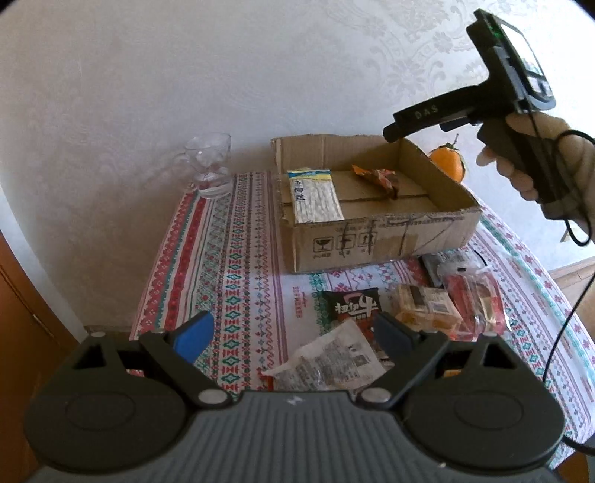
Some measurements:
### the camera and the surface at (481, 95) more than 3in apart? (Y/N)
Y

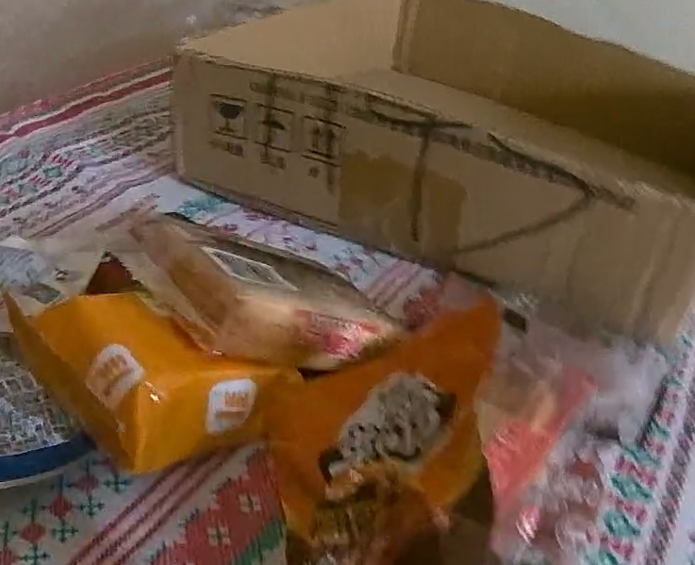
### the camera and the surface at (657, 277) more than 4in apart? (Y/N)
Y

